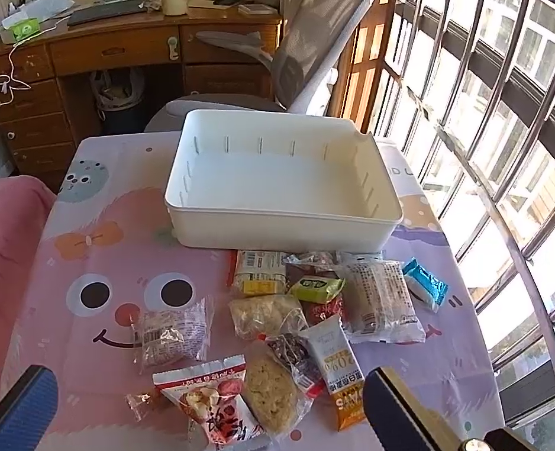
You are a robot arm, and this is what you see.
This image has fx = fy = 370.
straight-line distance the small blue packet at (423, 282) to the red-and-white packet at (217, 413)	33.6 cm
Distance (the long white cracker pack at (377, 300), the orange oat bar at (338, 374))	10.5 cm
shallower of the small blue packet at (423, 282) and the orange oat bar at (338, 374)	The orange oat bar
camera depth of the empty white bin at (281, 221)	46.4 cm
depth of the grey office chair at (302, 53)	95.7 cm
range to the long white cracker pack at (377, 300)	43.2 cm
